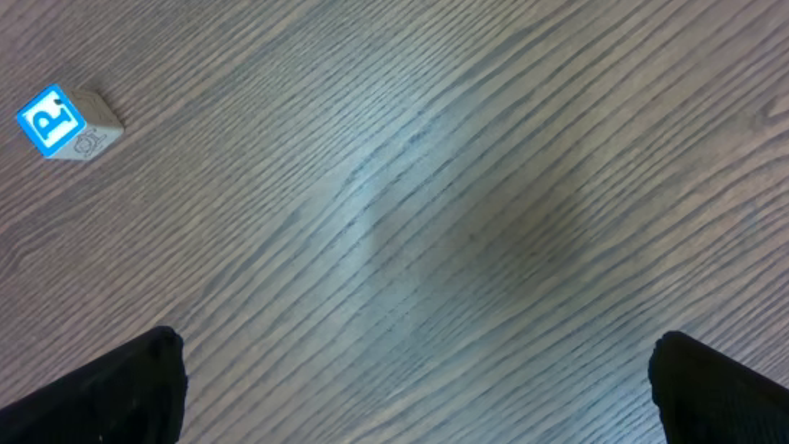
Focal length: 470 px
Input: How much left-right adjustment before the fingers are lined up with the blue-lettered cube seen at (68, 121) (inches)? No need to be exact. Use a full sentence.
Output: Laterally, the blue-lettered cube seen at (68, 121) lies away from the gripper tips by 8 inches to the left.
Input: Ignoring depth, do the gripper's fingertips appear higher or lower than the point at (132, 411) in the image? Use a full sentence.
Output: The gripper's fingertips are higher in the image.
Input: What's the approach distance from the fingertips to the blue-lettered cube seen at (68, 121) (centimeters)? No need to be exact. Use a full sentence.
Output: Looking down the gripper's axis, the fingertips are behind the blue-lettered cube seen at (68, 121) by 17 centimeters.
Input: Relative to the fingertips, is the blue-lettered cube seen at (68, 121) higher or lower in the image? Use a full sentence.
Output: The blue-lettered cube seen at (68, 121) is higher in the image.
